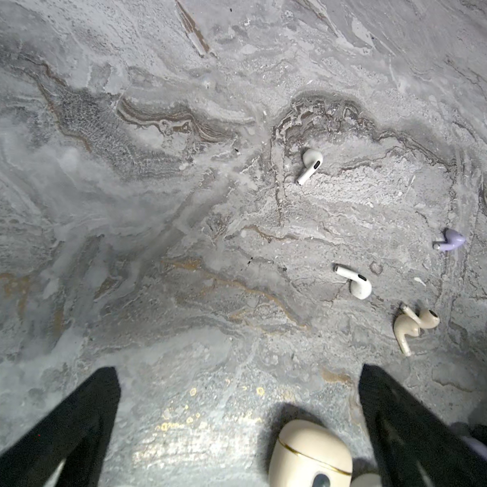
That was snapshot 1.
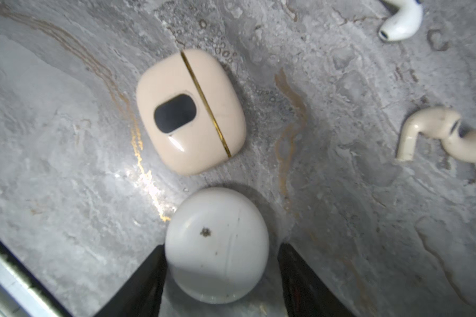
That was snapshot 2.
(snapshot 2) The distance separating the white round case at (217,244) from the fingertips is 2.2 cm.
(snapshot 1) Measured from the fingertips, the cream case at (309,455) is 11.5 cm away.
